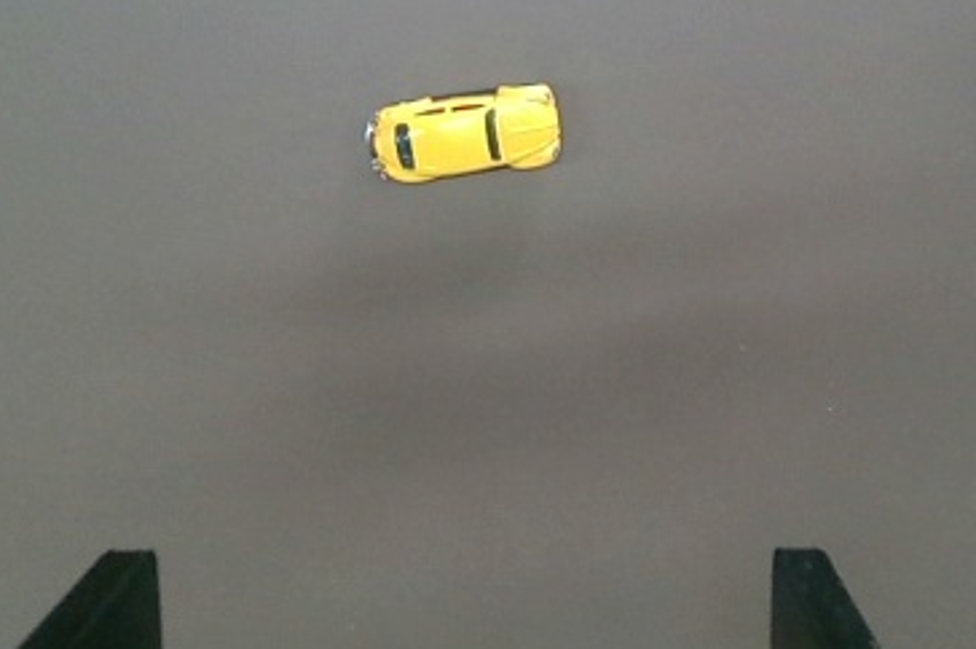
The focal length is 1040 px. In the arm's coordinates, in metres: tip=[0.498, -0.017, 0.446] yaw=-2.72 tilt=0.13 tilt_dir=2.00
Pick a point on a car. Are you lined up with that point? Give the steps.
Car: pixel (505, 127)
Going straight down, the gripper lands at: (514, 121)
Offset right in the image ~ -0.004 m
Offset up in the image ~ -0.002 m
Image right, in the arm's axes = (cos(yaw), sin(yaw)) = (cos(-2.72), sin(-2.72)) = (-0.912, -0.409)
Image up, in the arm's axes = (-sin(yaw), cos(yaw)) = (0.409, -0.912)
Move = offset right * image right + offset up * image up = -0.004 * (-0.912, -0.409) + (-0.002) * (0.409, -0.912) = (0.003, 0.003) m
Target = tip + move = (0.498, -0.017) + (0.003, 0.003) = (0.501, -0.014) m
Length of the move = sqrt(0.003**2 + 0.003**2) = 0.004 m
Lined up (within 0.02 m)? 0.004 < 0.02, so yes
